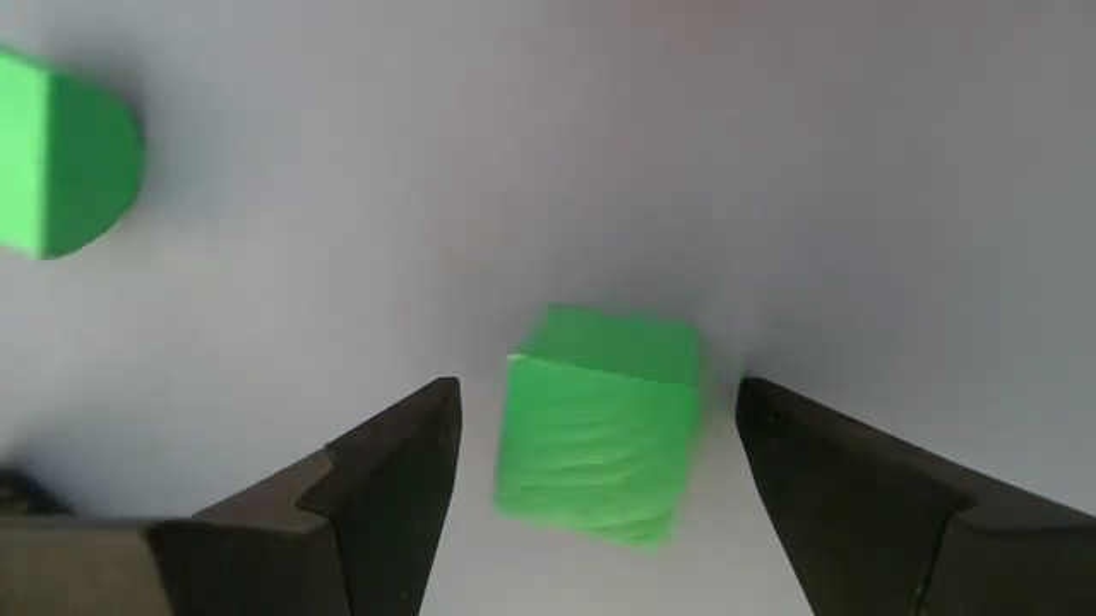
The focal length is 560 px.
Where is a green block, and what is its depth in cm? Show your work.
Location: (603, 390)
Endpoints: (506, 411), (696, 440)
Size in the image = sqrt((696 - 506)^2 + (440 - 411)^2) = 192 px
Physical size ≈ 2.9 cm
Depth = focal length * physical size / size in the image = 560 * 2.9 / 192 = 8.5 cm
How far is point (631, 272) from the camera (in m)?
0.11
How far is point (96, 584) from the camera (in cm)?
3.6
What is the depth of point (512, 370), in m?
0.08
